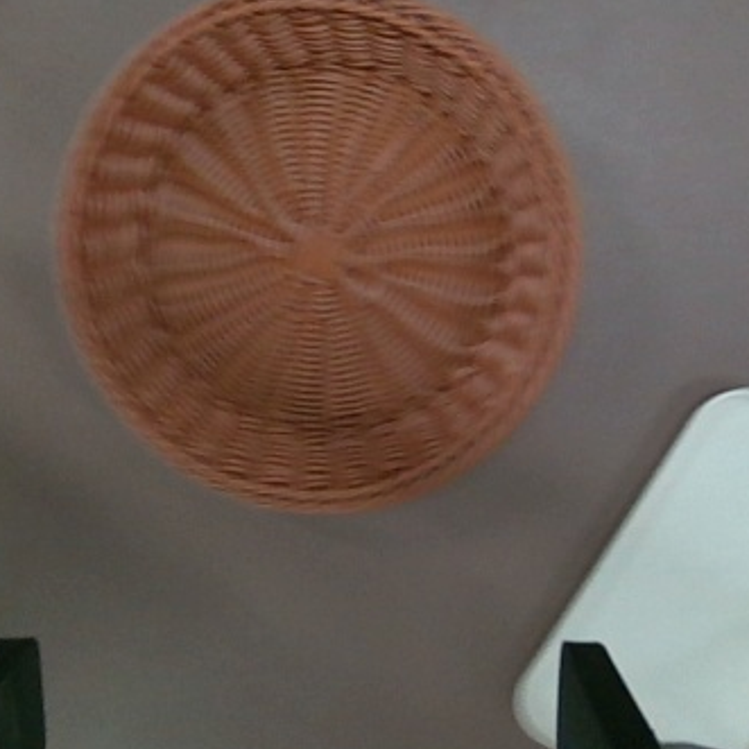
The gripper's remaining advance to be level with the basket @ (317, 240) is 38cm.
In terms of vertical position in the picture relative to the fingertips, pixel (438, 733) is further down.
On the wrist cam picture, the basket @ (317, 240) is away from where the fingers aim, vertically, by 7cm up.
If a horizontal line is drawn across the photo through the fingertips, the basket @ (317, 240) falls above it.
